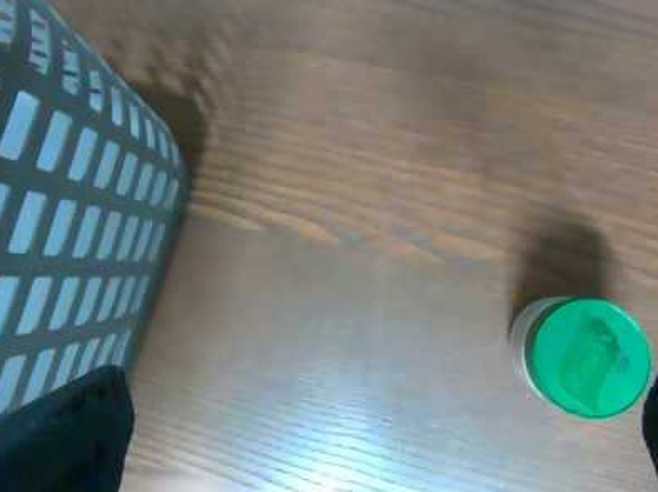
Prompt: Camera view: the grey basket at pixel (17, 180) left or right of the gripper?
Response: Left, judging by the image.

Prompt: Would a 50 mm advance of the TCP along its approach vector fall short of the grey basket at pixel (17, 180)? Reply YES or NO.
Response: YES.

